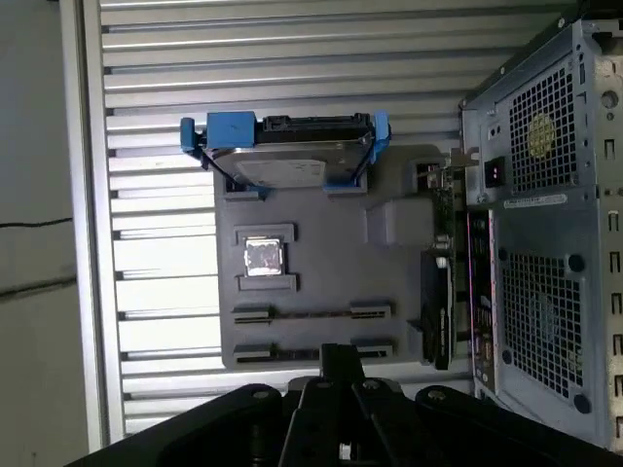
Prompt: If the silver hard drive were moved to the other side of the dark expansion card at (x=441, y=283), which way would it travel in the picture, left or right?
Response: Right.

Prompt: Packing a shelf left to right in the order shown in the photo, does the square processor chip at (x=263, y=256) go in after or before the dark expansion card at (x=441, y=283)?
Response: Before.

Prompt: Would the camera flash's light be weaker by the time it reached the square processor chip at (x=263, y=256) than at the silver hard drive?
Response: Yes.

